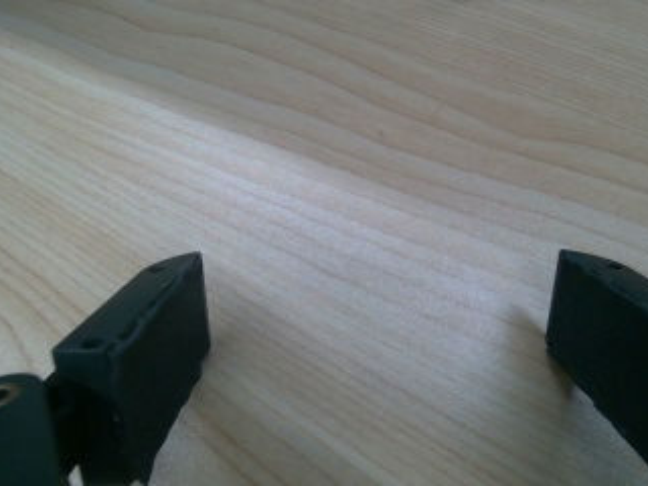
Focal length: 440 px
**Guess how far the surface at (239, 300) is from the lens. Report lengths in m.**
~0.106 m.

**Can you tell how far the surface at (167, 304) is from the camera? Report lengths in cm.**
~6.9 cm.

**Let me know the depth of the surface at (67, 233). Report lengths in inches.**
~4.6 in.

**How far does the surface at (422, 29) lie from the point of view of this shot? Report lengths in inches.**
~6.1 in.

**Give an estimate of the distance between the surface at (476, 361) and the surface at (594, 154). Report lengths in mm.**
~76 mm.

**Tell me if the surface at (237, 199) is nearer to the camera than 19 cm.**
Yes.

